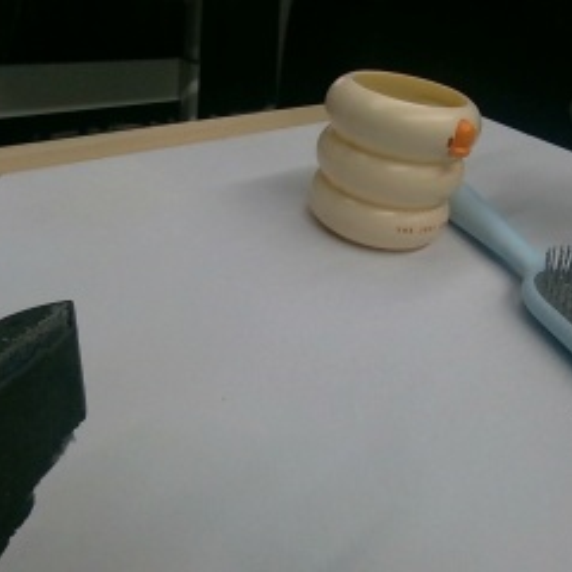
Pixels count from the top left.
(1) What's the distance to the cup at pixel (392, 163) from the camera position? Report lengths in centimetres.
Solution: 31.8
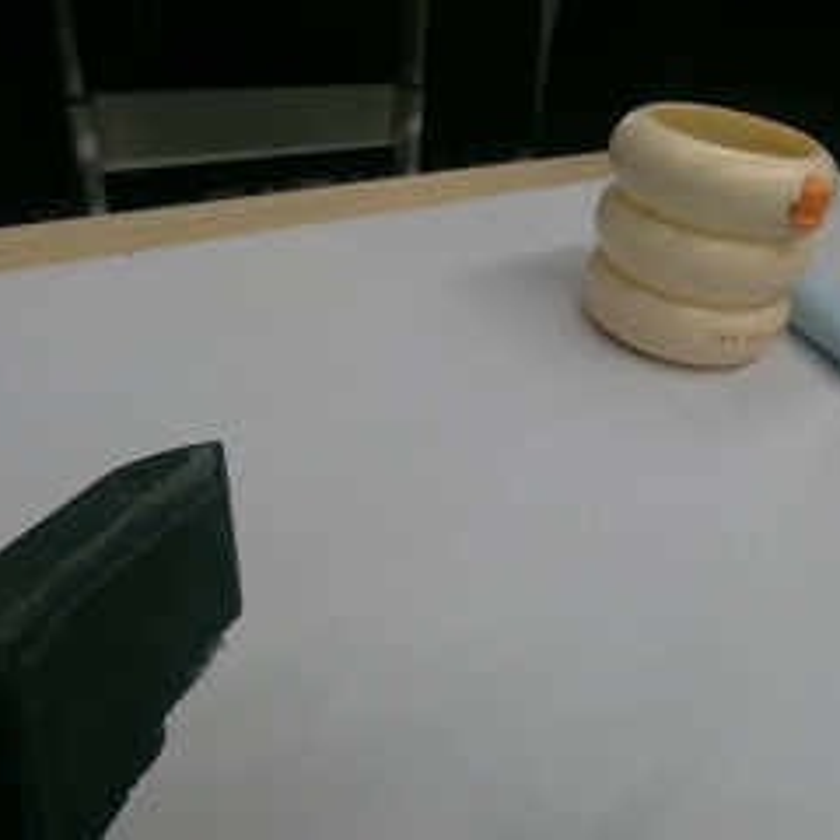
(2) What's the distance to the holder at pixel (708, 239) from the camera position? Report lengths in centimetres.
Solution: 31.8
